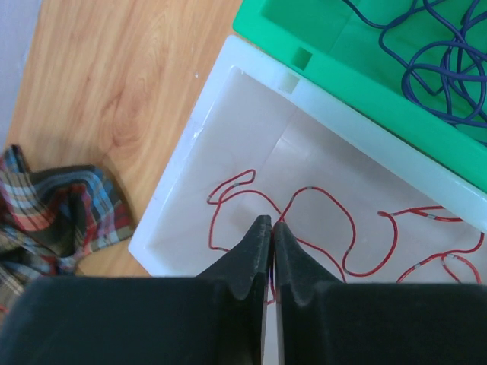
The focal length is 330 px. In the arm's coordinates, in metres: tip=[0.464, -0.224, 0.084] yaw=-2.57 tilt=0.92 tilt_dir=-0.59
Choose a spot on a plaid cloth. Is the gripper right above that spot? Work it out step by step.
Plaid cloth: at (31, 220)
Where the gripper would land: (319, 211)
Offset right in the image ≈ -0.227 m
Offset up in the image ≈ -0.019 m
Image right, in the arm's axes = (cos(yaw), sin(yaw)) = (cos(-2.57), sin(-2.57)) = (-0.841, -0.541)
Image up, in the arm's axes = (-sin(yaw), cos(yaw)) = (0.541, -0.841)
Move = offset right · image right + offset up · image up = -0.227 · (-0.841, -0.541) + (-0.019) · (0.541, -0.841) = (0.181, 0.139) m
New position = tip + move = (0.464, -0.224) + (0.181, 0.139) = (0.645, -0.085) m
Distance to move = √(0.181² + 0.139²) = 0.228 m
Lined up (within 0.02 m)? 0.228 ≥ 0.02, so no
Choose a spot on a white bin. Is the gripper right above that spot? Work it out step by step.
White bin: at (268, 125)
Where the gripper would land: (319, 211)
Offset right in the image ≈ -0.021 m
Offset up in the image ≈ 0.050 m
Image right, in the arm's axes = (cos(yaw), sin(yaw)) = (cos(-2.57), sin(-2.57)) = (-0.841, -0.541)
Image up, in the arm's axes = (-sin(yaw), cos(yaw)) = (0.541, -0.841)
Move = offset right · image right + offset up · image up = -0.021 · (-0.841, -0.541) + 0.050 · (0.541, -0.841) = (0.045, -0.031) m
New position = tip + move = (0.464, -0.224) + (0.045, -0.031) = (0.509, -0.255) m
Distance to move = √(0.045² + (-0.031)²) = 0.055 m
Lined up (within 0.02 m)? 0.055 ≥ 0.02, so no
